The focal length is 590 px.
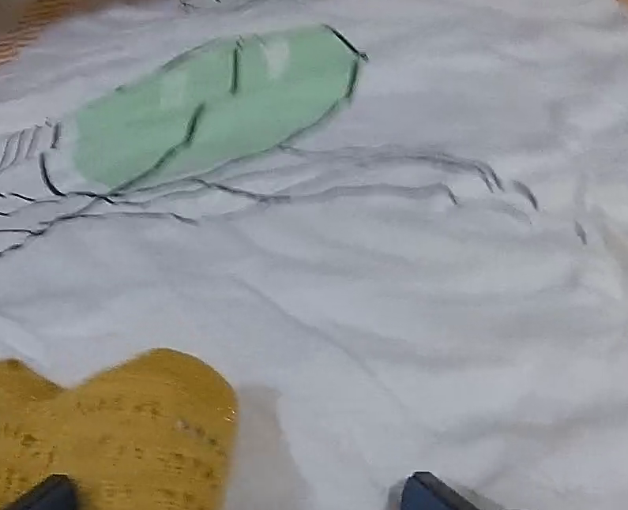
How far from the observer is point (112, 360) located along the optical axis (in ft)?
0.63

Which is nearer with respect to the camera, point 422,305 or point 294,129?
point 422,305

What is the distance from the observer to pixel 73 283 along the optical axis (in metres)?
0.24

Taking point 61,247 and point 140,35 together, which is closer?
point 61,247

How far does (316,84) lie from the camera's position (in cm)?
38.5

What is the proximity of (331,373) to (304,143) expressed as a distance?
0.18m

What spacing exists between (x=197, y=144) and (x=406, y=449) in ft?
0.86

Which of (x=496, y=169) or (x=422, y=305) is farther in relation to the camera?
(x=496, y=169)

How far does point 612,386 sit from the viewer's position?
150 millimetres

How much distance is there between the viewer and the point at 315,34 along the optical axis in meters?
0.45

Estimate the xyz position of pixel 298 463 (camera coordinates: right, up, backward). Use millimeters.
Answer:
(-3, -52, -142)

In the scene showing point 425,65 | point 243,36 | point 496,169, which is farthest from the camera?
point 243,36

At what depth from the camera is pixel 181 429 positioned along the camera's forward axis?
0.436 ft

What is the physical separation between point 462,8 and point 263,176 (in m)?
0.34

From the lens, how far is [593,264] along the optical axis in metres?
0.20

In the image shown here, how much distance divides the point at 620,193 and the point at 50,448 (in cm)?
23.9

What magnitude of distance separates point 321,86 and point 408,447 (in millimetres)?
288

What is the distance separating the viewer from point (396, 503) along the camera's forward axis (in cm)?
12.8

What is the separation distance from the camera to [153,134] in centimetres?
38.2

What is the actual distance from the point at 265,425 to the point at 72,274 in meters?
0.14

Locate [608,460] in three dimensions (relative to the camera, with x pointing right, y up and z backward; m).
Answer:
(0.076, -0.048, -0.128)

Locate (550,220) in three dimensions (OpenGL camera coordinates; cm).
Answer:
(9.4, 1.6, -22.2)

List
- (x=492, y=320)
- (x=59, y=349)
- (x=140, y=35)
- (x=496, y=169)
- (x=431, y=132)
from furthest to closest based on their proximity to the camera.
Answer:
(x=140, y=35), (x=431, y=132), (x=496, y=169), (x=59, y=349), (x=492, y=320)
